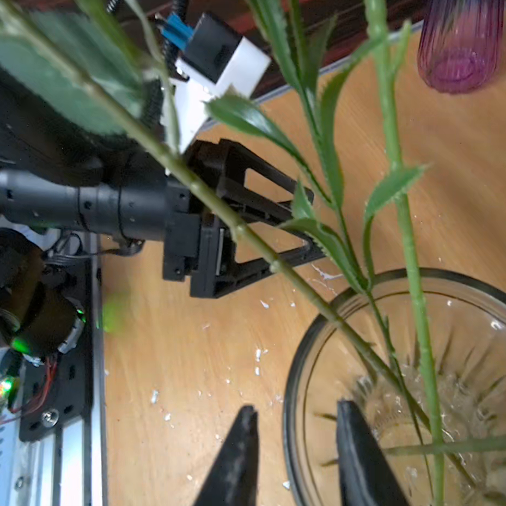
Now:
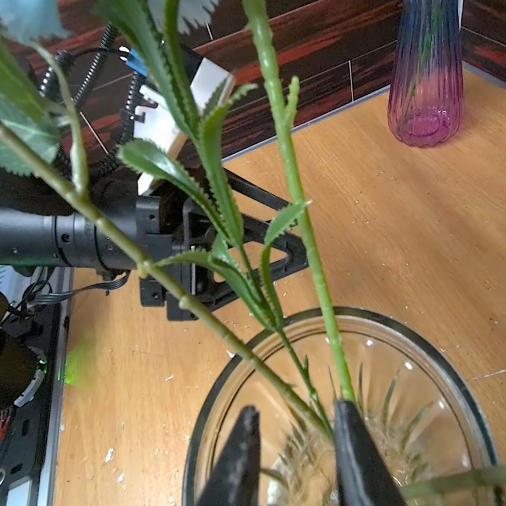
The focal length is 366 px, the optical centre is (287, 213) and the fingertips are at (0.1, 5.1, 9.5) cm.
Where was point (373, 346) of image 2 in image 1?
[455, 306]
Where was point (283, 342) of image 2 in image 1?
[366, 302]
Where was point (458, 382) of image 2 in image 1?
out of view
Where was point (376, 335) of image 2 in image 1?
[459, 296]
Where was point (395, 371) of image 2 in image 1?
[479, 331]
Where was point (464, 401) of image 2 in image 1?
out of view
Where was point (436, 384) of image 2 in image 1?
out of view
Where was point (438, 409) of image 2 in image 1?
out of view
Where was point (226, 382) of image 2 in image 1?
[310, 343]
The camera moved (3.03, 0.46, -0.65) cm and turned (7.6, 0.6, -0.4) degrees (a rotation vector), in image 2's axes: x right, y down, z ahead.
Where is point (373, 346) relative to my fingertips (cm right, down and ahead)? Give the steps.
Same point in image 1: (455, 306)
Lens distortion: small
Without the rotation = (455, 306) rotated by (-7.6, -0.6, 0.4) degrees = (457, 360)
Parallax in x = 457 − 373 = 84 px
Pixels from centre = 457 − 287 = 170 px
Depth = (focal length × move right − pixels from centre × move ahead) ÷ parallax = (366 × 3.03 − 170 × (-0.65)) ÷ 84 = (1108.98 − (-110.5)) ÷ 84 = 1219.48 ÷ 84 = 14.5 cm
Right of the camera ≈ 3.4 cm
Down from the camera ≈ 4.9 cm
Offset = (right, down, depth) − fingertips = (3.4, 4.9, 14.5) − (0.1, 5.1, 9.5) = (3.3, -0.2, 5.0) cm
Between the fingers? no
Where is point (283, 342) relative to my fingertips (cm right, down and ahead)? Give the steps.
Same point in image 1: (366, 302)
Lens distortion: small
Without the rotation = (366, 302) rotated by (-7.6, -0.6, 0.4) degrees = (364, 356)
Parallax in x = 364 − 283 = 81 px
Pixels from centre = 364 − 287 = 77 px
Depth = (focal length × move right − pixels from centre × move ahead) ÷ parallax = (366 × 3.03 − 77 × (-0.65)) ÷ 81 = (1108.98 − (-50.05)) ÷ 81 = 1159.03 ÷ 81 = 14.3 cm
Right of the camera ≈ -0.2 cm
Down from the camera ≈ 4.7 cm
Offset = (right, down, depth) − fingertips = (-0.2, 4.7, 14.3) − (0.1, 5.1, 9.5) = (-0.3, -0.4, 4.8) cm
Between the fingers? no
